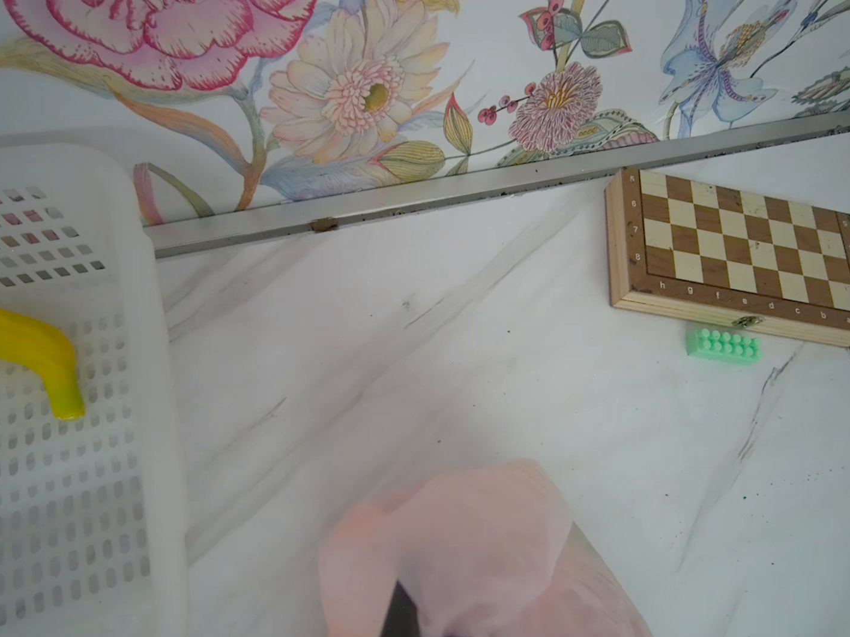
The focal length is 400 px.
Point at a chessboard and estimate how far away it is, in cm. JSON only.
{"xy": [720, 256], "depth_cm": 35.3}
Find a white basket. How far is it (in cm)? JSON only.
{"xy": [23, 606], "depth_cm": 23.7}
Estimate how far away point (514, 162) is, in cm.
41.7
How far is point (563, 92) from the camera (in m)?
0.362
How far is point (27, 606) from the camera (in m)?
0.237
